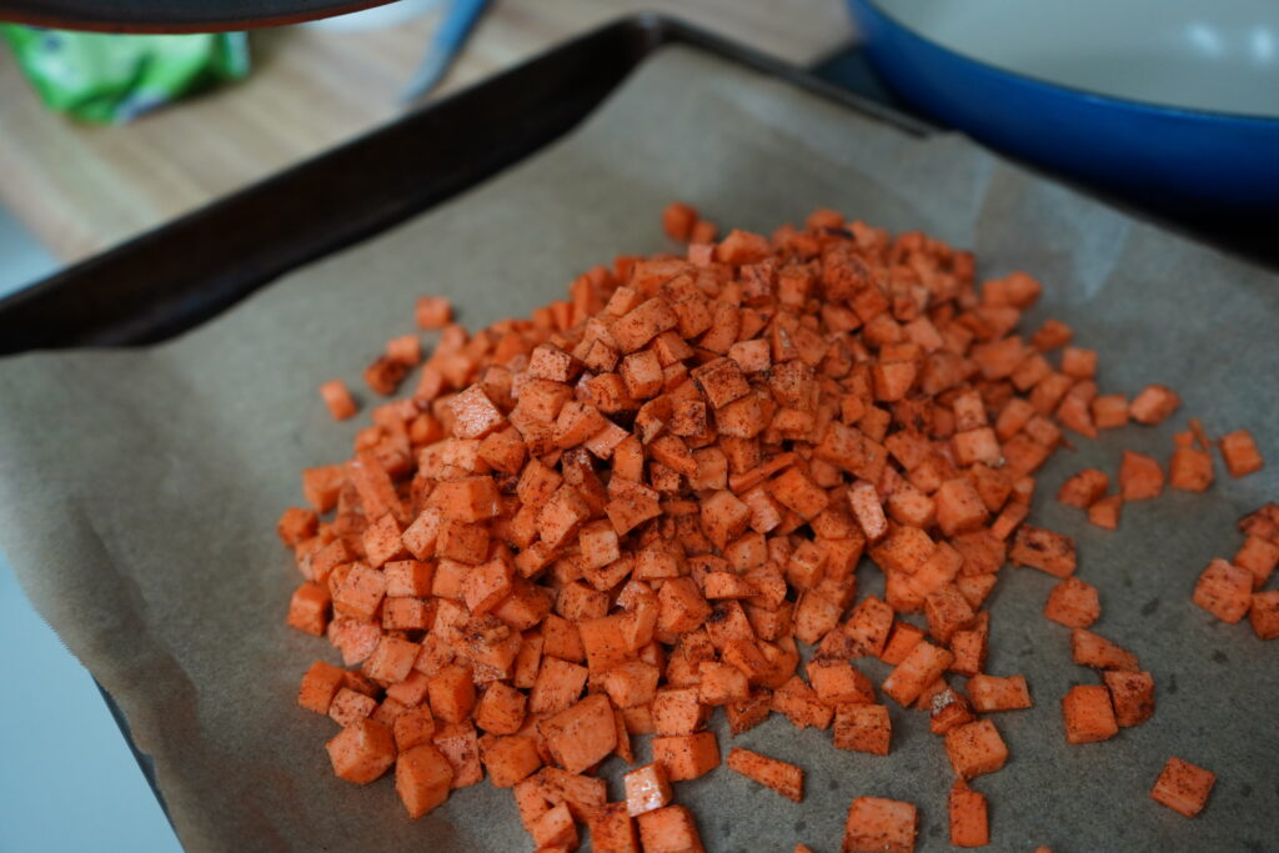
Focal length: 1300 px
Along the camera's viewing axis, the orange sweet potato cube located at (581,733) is 29 cm out.
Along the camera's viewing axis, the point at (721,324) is 32 cm out.
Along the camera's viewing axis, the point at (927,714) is 29 cm out.
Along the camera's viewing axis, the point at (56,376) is 36 cm out.
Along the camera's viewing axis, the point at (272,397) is 37 cm out.
